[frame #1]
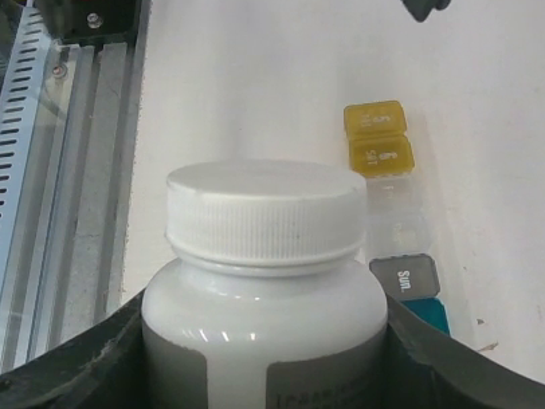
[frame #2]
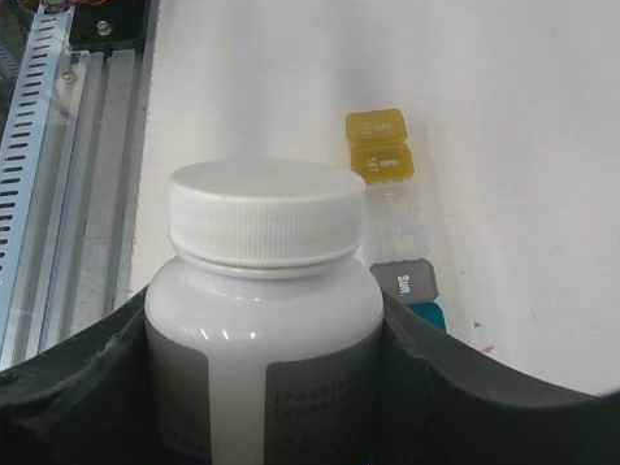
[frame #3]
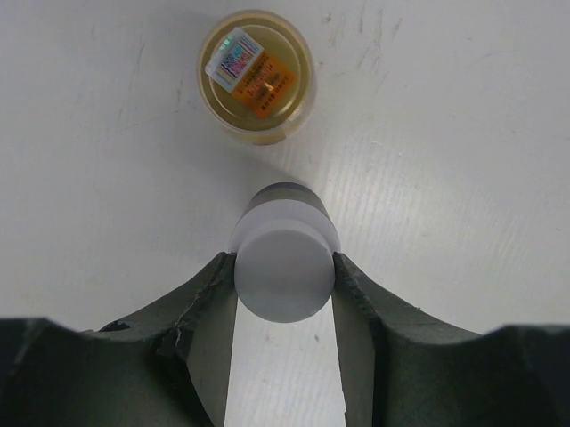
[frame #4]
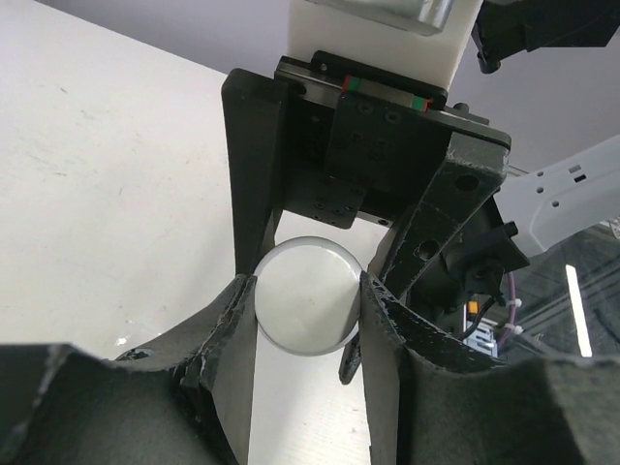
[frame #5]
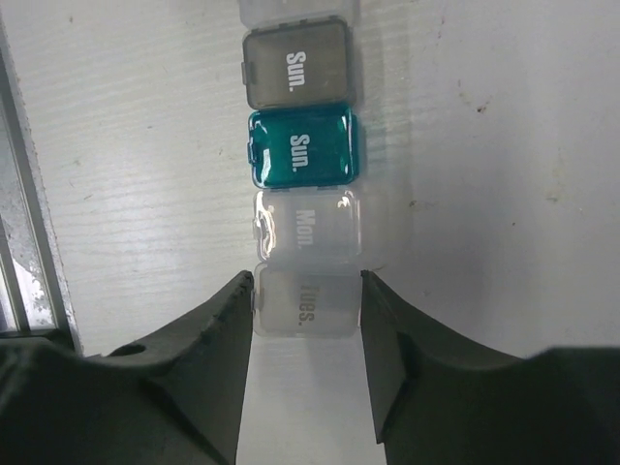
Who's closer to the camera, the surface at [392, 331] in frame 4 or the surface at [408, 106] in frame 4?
surface at [392, 331] in frame 4
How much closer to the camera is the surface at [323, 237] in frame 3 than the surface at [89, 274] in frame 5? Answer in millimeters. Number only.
55
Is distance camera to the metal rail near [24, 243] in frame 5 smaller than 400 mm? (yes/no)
Yes.
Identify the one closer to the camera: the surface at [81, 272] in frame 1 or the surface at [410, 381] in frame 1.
surface at [410, 381] in frame 1
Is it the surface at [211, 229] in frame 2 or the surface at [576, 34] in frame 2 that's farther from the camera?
surface at [576, 34] in frame 2
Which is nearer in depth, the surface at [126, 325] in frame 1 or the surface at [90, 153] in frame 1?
surface at [126, 325] in frame 1
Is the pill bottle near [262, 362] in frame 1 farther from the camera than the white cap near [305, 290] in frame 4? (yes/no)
No.
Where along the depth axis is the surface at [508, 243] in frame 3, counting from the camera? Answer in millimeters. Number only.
234
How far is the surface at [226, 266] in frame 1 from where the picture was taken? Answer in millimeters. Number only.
90
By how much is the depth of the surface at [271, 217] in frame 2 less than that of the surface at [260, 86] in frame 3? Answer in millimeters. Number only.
26
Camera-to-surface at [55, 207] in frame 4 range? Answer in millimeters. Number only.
401
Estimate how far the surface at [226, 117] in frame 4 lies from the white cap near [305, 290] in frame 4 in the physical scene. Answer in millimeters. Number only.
67
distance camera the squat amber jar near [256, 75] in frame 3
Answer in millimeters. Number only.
113
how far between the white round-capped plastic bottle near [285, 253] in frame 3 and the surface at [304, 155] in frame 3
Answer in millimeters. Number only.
100
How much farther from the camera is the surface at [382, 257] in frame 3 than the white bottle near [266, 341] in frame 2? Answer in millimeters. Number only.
141
